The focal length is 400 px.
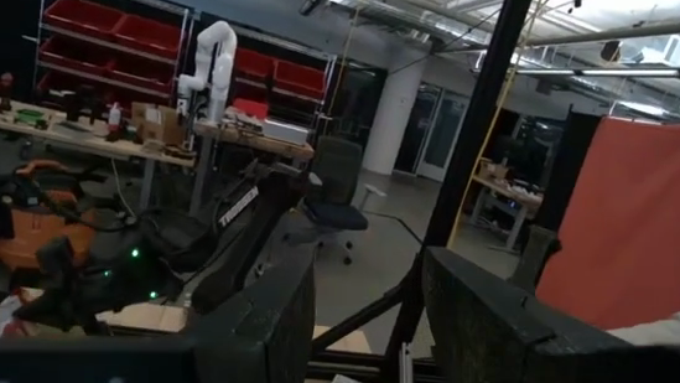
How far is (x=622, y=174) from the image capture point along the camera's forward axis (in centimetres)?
249.6

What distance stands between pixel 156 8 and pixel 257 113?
7.099 feet

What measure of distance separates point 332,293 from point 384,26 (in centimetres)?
417.5

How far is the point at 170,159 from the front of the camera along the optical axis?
9.035ft

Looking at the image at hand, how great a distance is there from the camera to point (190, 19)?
4496 millimetres

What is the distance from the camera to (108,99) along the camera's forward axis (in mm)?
3158

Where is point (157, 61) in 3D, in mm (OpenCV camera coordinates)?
(-1917, -1369, 4215)

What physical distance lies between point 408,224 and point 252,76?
104.89 inches

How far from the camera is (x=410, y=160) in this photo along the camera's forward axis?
614.2cm

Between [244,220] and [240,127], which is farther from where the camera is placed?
[240,127]

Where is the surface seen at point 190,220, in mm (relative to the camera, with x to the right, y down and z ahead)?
(-239, 46, 638)

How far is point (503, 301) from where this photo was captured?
2.85 inches

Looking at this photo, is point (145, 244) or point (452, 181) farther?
point (452, 181)

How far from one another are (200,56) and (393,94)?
3825mm

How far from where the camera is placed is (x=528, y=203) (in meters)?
5.254

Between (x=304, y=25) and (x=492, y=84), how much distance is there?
17.301 feet

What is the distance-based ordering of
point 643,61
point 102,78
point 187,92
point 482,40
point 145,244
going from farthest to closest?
point 482,40 > point 643,61 > point 102,78 > point 187,92 > point 145,244

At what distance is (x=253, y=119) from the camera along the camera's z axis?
3.116 meters

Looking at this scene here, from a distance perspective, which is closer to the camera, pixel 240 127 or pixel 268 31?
pixel 240 127

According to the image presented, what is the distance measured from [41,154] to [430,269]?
3426 mm

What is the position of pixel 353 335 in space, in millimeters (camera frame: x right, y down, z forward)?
(34, 355, 985)

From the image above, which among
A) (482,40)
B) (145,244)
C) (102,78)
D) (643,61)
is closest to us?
(145,244)

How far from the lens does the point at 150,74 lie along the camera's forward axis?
4191 mm
